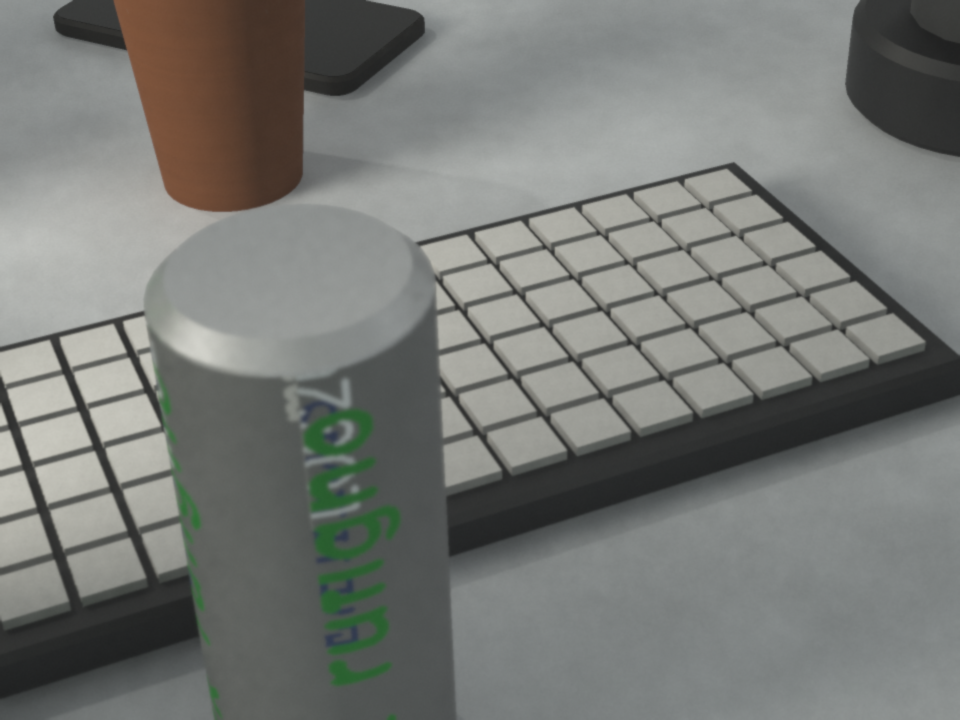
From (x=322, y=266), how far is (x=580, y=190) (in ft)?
0.96

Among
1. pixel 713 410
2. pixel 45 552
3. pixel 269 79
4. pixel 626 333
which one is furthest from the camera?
pixel 269 79

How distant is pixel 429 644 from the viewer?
34.2 centimetres

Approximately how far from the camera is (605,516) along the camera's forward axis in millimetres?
450

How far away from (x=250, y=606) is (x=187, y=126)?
0.903 feet

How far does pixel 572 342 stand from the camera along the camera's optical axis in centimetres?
48.6

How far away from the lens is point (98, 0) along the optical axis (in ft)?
2.33

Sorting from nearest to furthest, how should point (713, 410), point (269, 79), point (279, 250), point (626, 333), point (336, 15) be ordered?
point (279, 250) → point (713, 410) → point (626, 333) → point (269, 79) → point (336, 15)

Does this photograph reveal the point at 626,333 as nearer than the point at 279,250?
No

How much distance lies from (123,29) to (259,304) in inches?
11.31

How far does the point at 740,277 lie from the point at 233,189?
179mm

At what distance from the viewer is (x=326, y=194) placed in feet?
1.94

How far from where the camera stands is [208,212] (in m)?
0.58

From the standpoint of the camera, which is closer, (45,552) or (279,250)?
(279,250)

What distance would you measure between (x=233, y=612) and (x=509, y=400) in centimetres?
15.4

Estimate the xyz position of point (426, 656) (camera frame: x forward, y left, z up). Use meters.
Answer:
(0.342, 0.011, -0.060)

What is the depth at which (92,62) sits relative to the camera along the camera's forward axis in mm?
681

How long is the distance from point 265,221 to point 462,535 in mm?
140

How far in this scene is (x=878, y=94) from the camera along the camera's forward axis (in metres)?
0.61

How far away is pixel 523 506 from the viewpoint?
437 mm

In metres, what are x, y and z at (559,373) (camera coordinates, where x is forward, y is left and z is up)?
(0.474, -0.022, -0.004)

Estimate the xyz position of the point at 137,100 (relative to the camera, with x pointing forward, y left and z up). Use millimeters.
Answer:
(653, 133, 100)

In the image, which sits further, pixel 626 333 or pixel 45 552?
pixel 626 333
